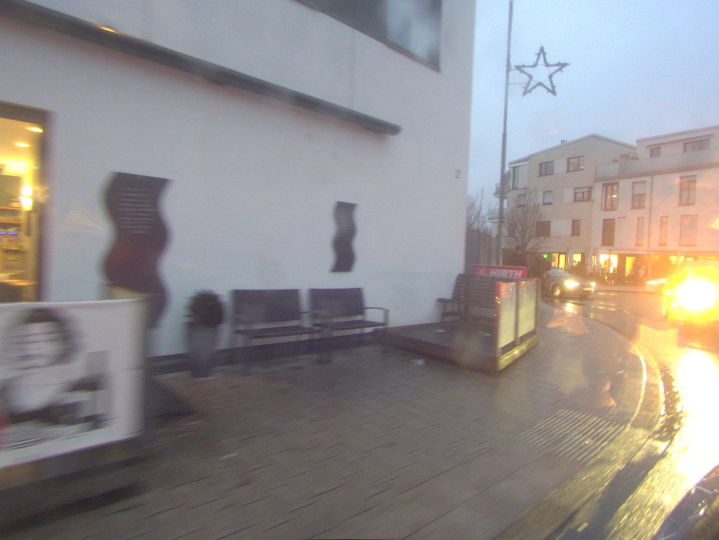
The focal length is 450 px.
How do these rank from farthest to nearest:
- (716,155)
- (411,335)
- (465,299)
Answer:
(716,155), (465,299), (411,335)

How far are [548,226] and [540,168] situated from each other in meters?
9.23

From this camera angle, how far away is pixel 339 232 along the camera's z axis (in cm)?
654

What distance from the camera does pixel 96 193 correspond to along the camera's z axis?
14.5ft

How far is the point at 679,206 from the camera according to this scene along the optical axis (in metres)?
37.3

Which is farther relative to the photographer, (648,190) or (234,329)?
(648,190)

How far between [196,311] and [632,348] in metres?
6.71

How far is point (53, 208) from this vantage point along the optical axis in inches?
165

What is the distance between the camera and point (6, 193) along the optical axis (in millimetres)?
3979

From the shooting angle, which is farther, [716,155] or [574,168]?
[574,168]

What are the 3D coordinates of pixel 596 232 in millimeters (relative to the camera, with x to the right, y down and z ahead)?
(22686, -3463, 43330)

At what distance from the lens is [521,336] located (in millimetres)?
6496

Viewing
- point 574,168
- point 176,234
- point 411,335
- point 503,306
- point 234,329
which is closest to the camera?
point 176,234

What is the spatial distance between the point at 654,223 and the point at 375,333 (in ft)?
134

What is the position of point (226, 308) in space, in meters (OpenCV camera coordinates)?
(-1.64, 0.45, 5.44)

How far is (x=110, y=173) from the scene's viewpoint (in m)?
4.48

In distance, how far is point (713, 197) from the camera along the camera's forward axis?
3531 centimetres

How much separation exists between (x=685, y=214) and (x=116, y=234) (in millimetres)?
43799

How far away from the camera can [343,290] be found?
662 cm

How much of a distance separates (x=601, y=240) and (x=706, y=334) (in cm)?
3691

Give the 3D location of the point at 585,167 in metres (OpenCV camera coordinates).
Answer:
(21.98, -9.55, 43.84)

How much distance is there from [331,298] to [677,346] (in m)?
6.43
